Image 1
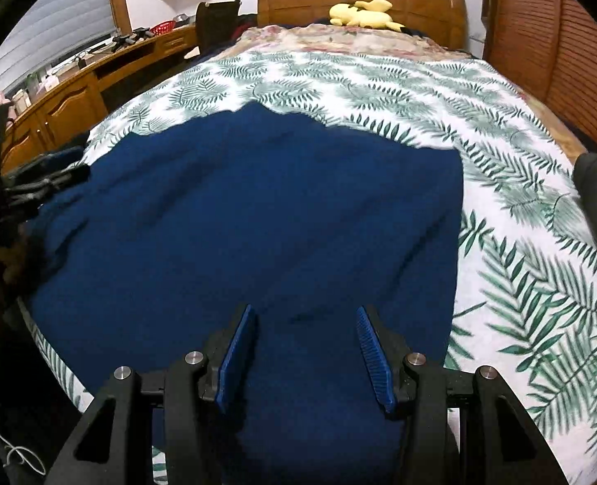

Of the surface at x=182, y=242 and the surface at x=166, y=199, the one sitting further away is the surface at x=166, y=199.
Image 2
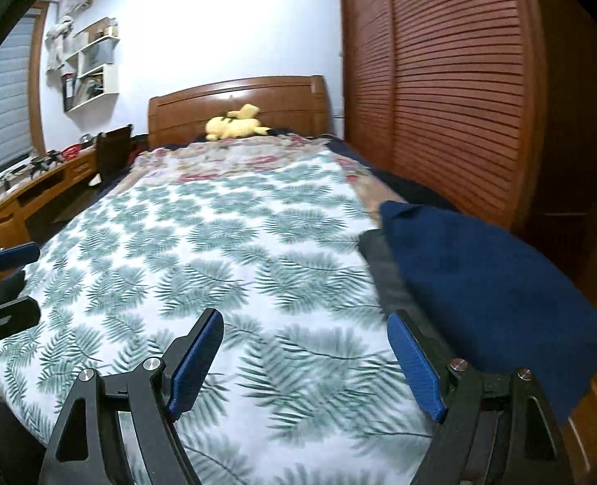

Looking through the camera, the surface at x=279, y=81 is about 169.2cm away.
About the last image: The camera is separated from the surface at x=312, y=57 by 163.9cm.
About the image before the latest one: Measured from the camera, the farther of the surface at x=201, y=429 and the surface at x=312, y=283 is the surface at x=312, y=283.
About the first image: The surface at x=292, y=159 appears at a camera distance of 22.6cm.
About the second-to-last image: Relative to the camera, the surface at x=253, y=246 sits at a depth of 17.1cm.
